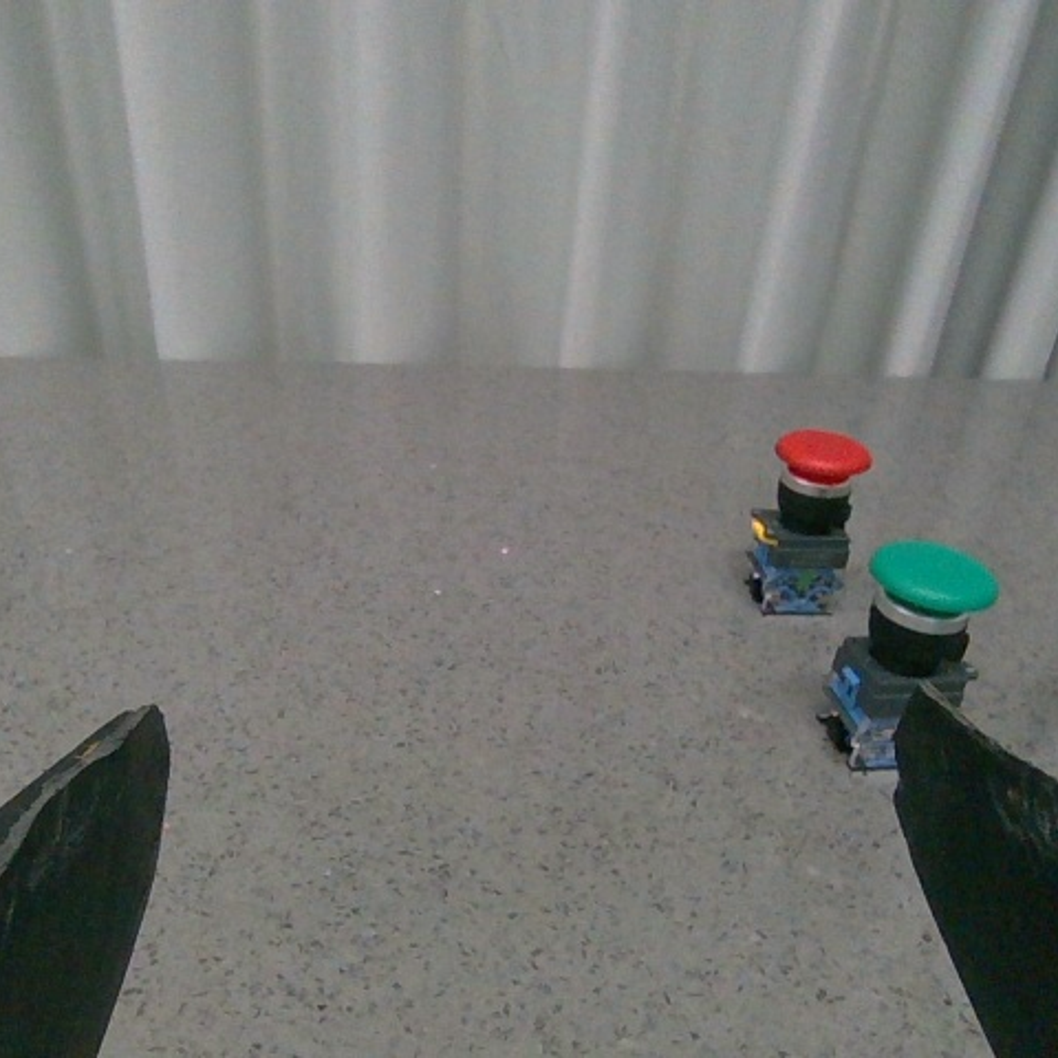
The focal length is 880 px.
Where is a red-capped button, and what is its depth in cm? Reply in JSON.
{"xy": [825, 457], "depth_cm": 35.7}
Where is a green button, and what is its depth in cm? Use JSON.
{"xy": [933, 578], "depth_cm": 27.9}
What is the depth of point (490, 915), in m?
0.252
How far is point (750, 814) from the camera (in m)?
0.288
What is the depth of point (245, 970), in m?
0.236
